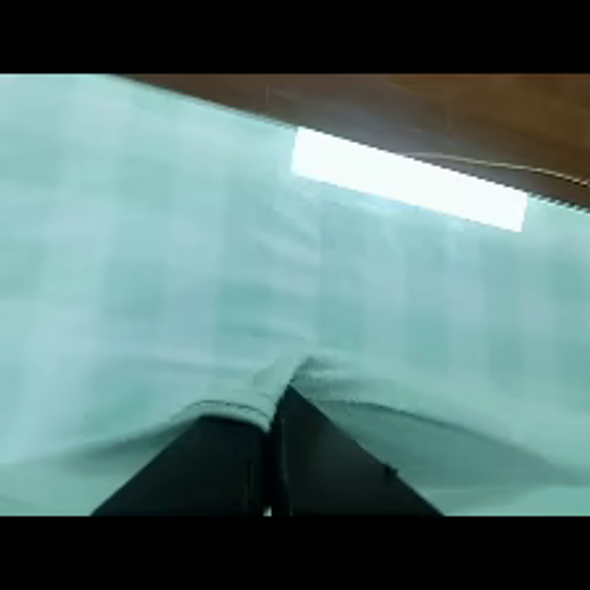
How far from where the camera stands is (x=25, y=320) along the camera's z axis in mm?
383

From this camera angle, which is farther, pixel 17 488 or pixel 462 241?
pixel 462 241

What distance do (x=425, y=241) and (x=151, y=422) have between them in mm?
271

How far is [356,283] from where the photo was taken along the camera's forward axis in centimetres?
48.4

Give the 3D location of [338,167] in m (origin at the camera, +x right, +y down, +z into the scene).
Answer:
(0.051, -0.111, 0.510)

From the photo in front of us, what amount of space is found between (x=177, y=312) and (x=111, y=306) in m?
0.043

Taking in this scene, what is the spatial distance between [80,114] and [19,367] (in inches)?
7.07

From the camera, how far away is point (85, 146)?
43.0 centimetres

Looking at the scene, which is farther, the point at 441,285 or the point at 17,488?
the point at 441,285

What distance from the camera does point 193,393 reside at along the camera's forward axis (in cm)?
40.9

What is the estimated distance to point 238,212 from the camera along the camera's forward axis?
18.27 inches

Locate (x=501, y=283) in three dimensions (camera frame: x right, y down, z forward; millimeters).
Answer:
(194, -19, 542)

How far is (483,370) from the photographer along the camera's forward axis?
1.654ft

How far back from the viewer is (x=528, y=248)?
567 millimetres

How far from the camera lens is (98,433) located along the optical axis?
0.382m

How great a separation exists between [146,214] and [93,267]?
5.4cm

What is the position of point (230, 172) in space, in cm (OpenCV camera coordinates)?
(-3.3, -9.9, 47.0)

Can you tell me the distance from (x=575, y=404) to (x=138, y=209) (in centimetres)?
39.0

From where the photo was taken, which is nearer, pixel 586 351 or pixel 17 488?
pixel 17 488

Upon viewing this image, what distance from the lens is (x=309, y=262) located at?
0.474m

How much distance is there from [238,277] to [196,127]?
0.119 m
